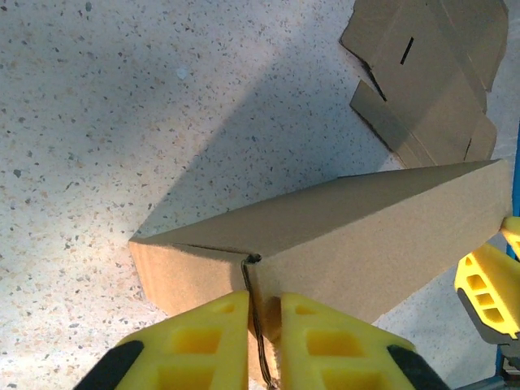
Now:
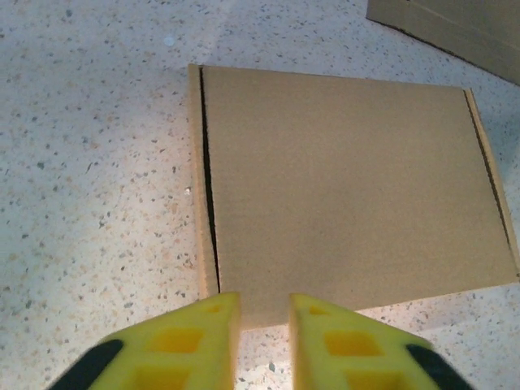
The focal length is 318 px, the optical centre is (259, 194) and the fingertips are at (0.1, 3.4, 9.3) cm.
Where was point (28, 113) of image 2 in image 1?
[15, 111]
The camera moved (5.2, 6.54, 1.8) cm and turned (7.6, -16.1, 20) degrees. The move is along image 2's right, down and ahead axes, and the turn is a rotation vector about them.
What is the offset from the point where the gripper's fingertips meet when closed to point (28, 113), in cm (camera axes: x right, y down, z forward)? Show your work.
In image 1: (15, 111)
Lens distortion: small
Without the rotation = (15, 111) rotated by (-7.6, 16.1, -20) degrees = (130, 223)
Parallax in y = 223 - 113 = 110 px
Pixels from centre = 223 - 194 = 29 px
Depth = (focal length * move down - pixels from centre * move ahead) / parallax = (318 * 6.54 - 29 * 1.8) / 110 = (2079.72 - 52.2) / 110 = 2027.52 / 110 = 18.4 cm
Right of the camera ~ -13.6 cm
Down from the camera ~ -4.8 cm
Offset = (right, down, depth) - fingertips = (-13.6, -4.8, 18.4) - (0.1, 3.4, 9.3) = (-13.7, -8.2, 9.1) cm
Would the fingertips close on that exact spot? no
